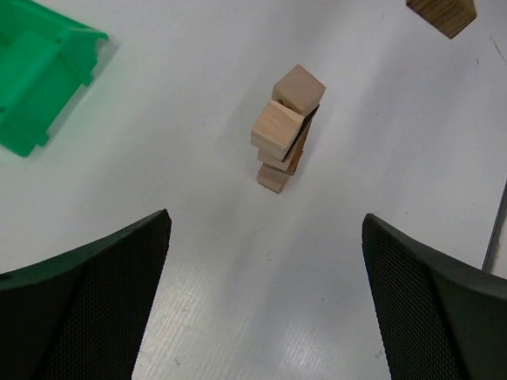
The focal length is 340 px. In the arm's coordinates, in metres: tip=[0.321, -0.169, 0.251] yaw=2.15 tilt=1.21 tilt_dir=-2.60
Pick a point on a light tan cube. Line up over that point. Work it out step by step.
Light tan cube: pixel (299, 91)
Spot straight below the gripper: (250, 263)
Error right in the picture ≈ 0.030 m
Error up in the picture ≈ 0.119 m
Picture right, in the arm's axes = (cos(yaw), sin(yaw)) = (cos(2.15), sin(2.15)) = (-0.547, 0.837)
Picture up, in the arm's axes = (-sin(yaw), cos(yaw)) = (-0.837, -0.547)
Move = error right · picture right + error up · picture up = 0.030 · (-0.547, 0.837) + 0.119 · (-0.837, -0.547) = (-0.116, -0.040) m
Goal = tip + move = (0.321, -0.169) + (-0.116, -0.040) = (0.205, -0.209) m
Length of the move = √((-0.116)² + (-0.040)²) = 0.123 m
Lined up before moving (within 0.02 m)? 0.123 ≥ 0.02, so no
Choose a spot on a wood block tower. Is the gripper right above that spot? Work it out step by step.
Wood block tower: pixel (281, 128)
Spot straight below the gripper: (250, 263)
Error right in the picture ≈ 0.016 m
Error up in the picture ≈ 0.085 m
Picture right, in the arm's axes = (cos(yaw), sin(yaw)) = (cos(2.15), sin(2.15)) = (-0.547, 0.837)
Picture up, in the arm's axes = (-sin(yaw), cos(yaw)) = (-0.837, -0.547)
Move = error right · picture right + error up · picture up = 0.016 · (-0.547, 0.837) + 0.085 · (-0.837, -0.547) = (-0.080, -0.033) m
Goal = tip + move = (0.321, -0.169) + (-0.080, -0.033) = (0.241, -0.202) m
Length of the move = √((-0.080)² + (-0.033)²) = 0.087 m
Lined up (within 0.02 m)? 0.087 ≥ 0.02, so no
